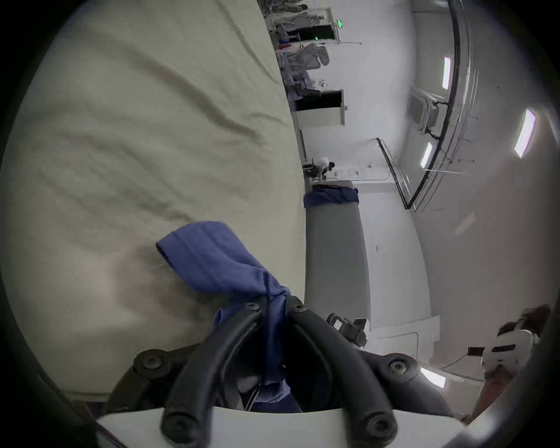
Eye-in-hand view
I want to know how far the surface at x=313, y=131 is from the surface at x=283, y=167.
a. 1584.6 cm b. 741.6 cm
b. 741.6 cm
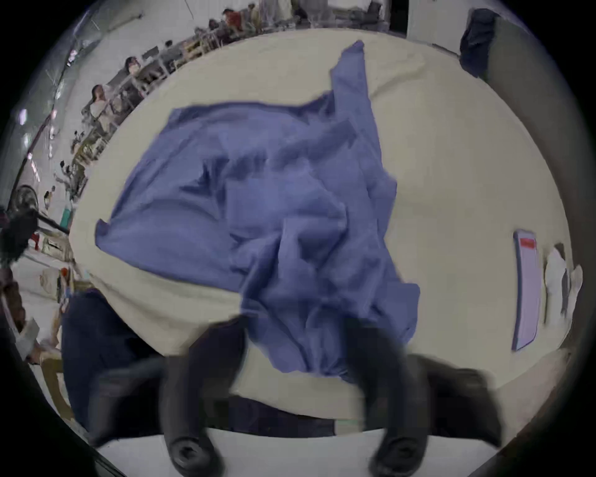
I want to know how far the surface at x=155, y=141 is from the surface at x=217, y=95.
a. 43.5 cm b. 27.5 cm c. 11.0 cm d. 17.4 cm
d. 17.4 cm
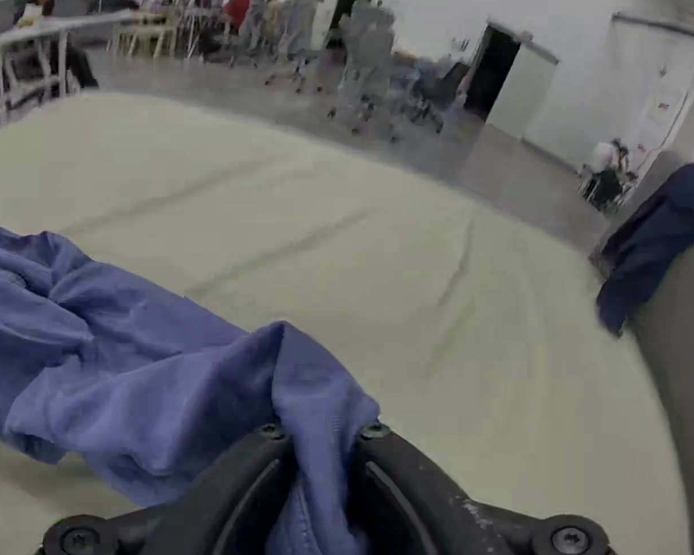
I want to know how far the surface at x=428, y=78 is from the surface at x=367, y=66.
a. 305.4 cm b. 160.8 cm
b. 160.8 cm
